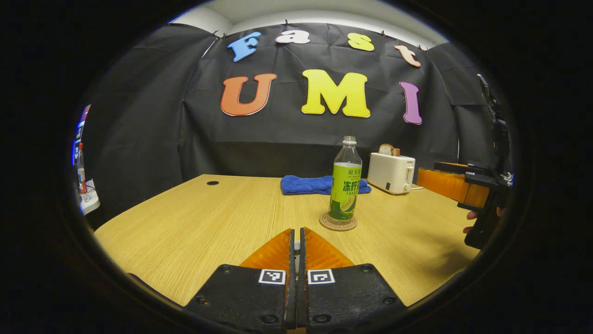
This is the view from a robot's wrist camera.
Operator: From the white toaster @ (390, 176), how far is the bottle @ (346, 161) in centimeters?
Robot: approx. 32.5 centimetres
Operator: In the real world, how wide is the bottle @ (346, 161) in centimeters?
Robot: approx. 5.4 centimetres
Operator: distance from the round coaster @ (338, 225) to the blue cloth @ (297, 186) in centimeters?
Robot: approx. 25.8 centimetres
